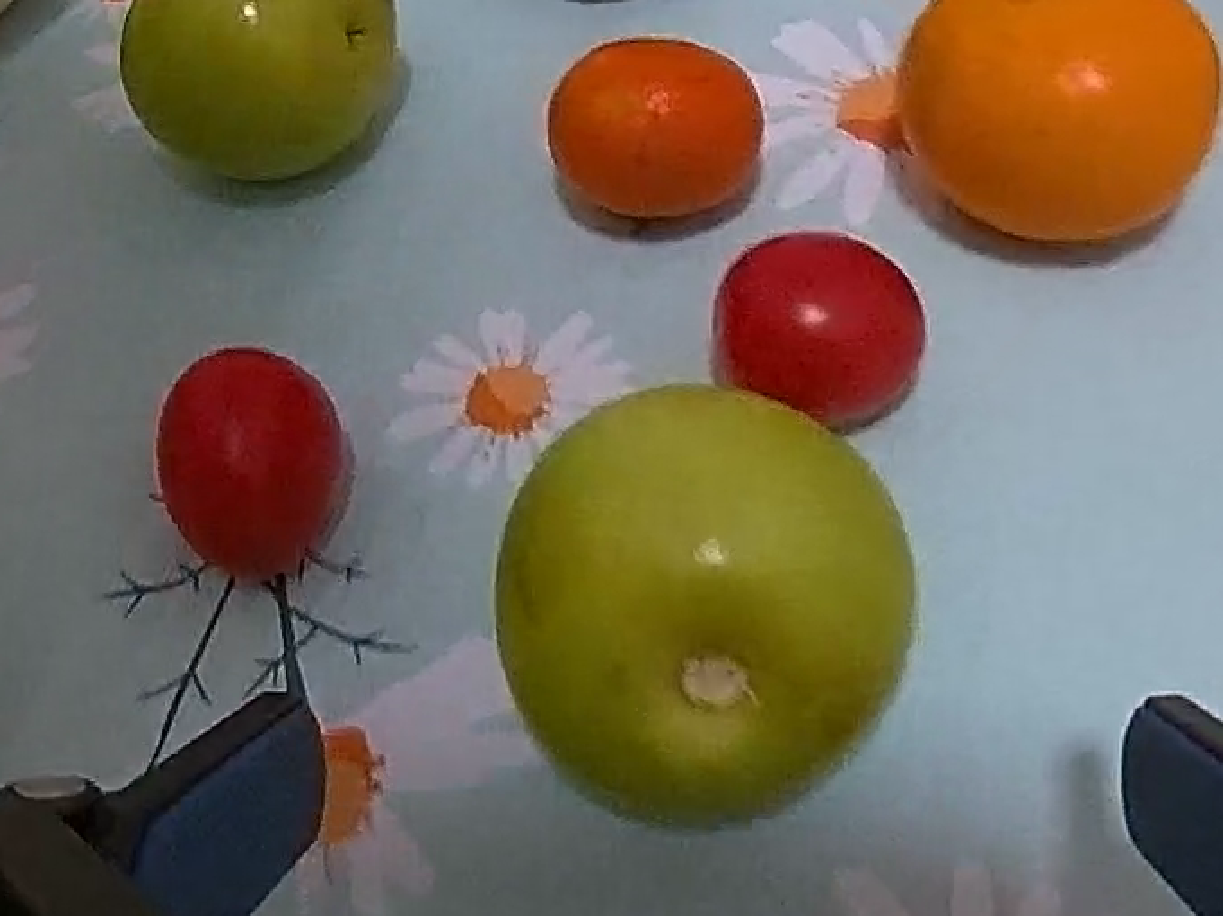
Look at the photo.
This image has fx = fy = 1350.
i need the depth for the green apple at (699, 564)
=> 15.1cm
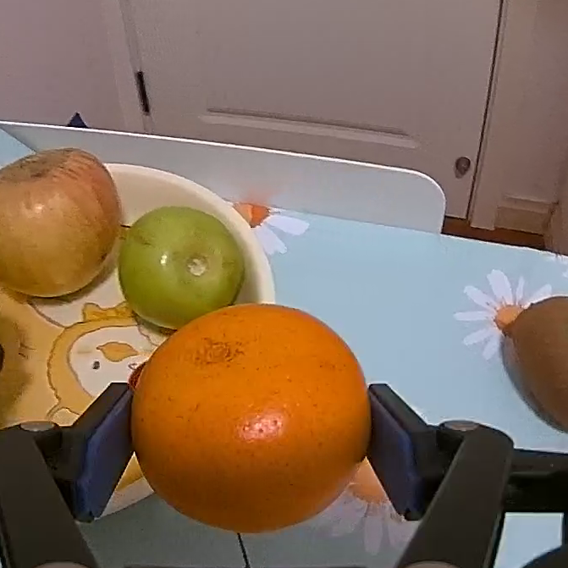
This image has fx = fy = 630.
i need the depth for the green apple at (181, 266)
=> 25.5cm
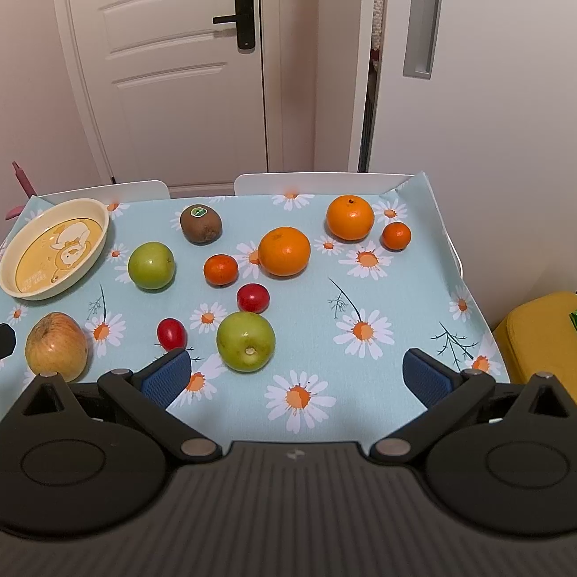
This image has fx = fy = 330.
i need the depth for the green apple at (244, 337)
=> 27.7cm
